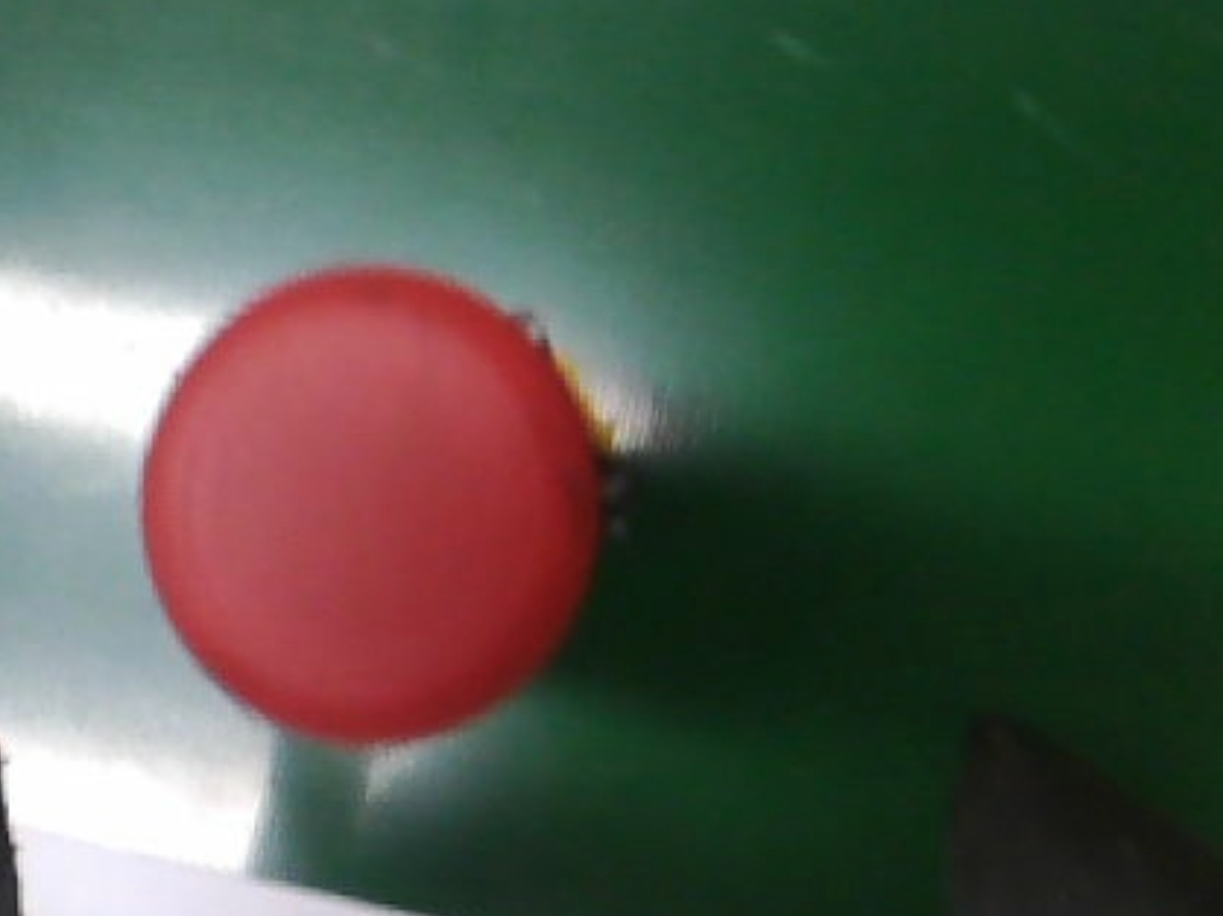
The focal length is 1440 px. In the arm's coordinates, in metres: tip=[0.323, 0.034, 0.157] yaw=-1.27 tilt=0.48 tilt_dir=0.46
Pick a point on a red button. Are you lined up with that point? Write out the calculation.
Red button: pixel (373, 487)
Spot straight below the gripper: (555, 751)
Gap right in the picture ~ -0.006 m
Gap up in the picture ~ 0.027 m
Picture right, in the arm's axes = (cos(yaw), sin(yaw)) = (cos(-1.27), sin(-1.27)) = (0.296, -0.955)
Picture up, in the arm's axes = (-sin(yaw), cos(yaw)) = (0.955, 0.296)
Move = gap right * picture right + gap up * picture up = -0.006 * (0.296, -0.955) + 0.027 * (0.955, 0.296) = (0.024, 0.014) m
New position = tip + move = (0.323, 0.034) + (0.024, 0.014) = (0.347, 0.048) m
Distance to move = sqrt(0.024**2 + 0.014**2) = 0.028 m
Lined up (within 0.02 m)? 0.028 >= 0.02, so no
